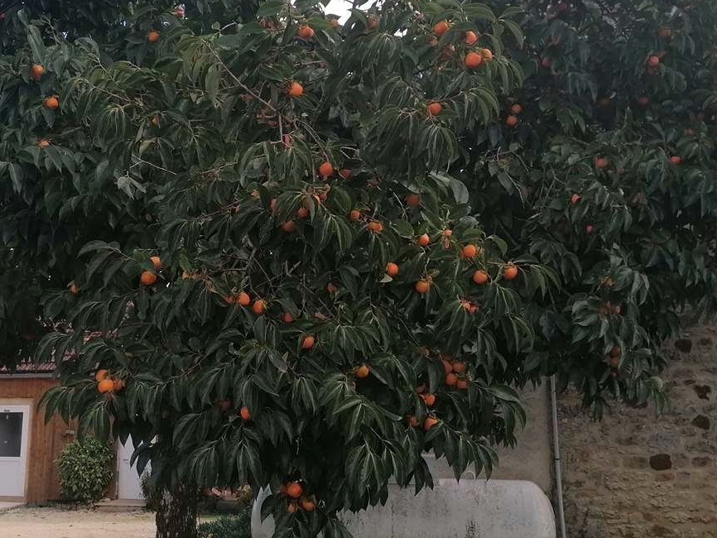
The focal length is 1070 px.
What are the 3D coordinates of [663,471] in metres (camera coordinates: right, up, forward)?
(2.88, -1.92, 10.61)

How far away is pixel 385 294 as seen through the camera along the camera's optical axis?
189 inches

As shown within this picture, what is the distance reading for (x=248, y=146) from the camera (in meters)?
4.73

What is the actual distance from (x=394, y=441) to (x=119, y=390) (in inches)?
45.8

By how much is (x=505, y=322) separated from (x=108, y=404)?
1.80 metres

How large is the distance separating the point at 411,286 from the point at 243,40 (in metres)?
1.31

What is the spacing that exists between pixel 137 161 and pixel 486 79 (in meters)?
1.70

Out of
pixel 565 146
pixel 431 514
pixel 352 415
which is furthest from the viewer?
pixel 431 514

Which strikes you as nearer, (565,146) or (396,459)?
(396,459)

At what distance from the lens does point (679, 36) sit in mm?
6241

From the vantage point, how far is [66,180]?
5.45 m

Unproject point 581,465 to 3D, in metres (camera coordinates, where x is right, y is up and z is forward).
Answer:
(2.13, -1.88, 10.63)

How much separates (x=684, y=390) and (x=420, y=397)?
6.66 metres

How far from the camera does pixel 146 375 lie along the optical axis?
4393 mm

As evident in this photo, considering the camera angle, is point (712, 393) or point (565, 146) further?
point (712, 393)

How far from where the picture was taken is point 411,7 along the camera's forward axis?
4.67 m

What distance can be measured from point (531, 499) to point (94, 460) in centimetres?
1294

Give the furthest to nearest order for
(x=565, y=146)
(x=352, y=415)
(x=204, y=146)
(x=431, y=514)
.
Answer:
(x=431, y=514) > (x=565, y=146) > (x=204, y=146) > (x=352, y=415)

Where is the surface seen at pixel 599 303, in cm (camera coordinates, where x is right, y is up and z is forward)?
(121, -17, 559)

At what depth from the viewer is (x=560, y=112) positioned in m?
6.06

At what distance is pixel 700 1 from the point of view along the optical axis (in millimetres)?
6463

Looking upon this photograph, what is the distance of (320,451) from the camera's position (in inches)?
178

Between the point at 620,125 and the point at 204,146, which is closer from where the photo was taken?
the point at 204,146
